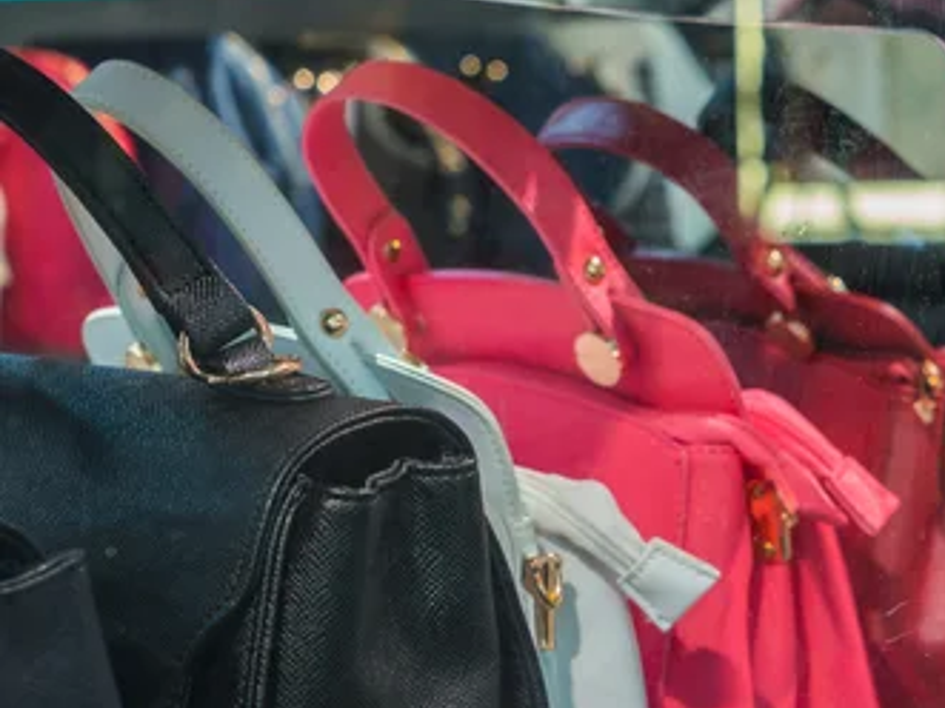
true distance the red leather handbag at pixel (680, 483) to the metal buckle at pixel (249, 375): 217 mm.
